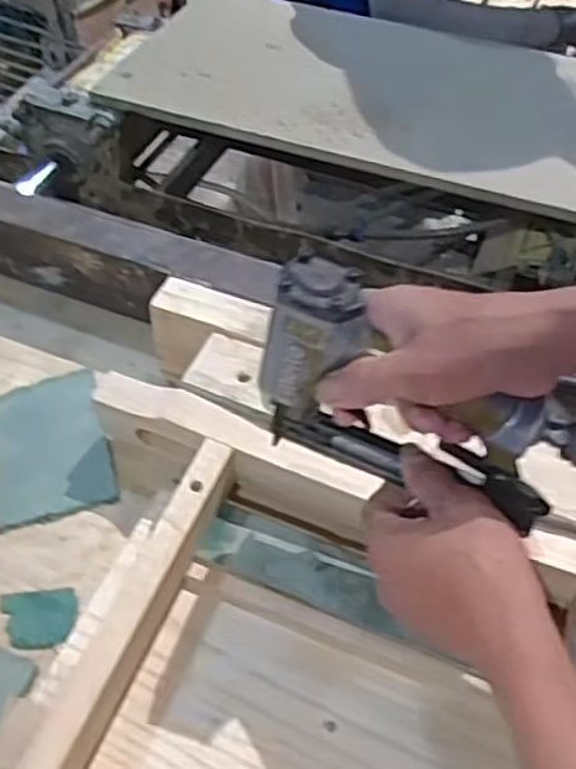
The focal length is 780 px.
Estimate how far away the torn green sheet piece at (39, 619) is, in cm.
53.7
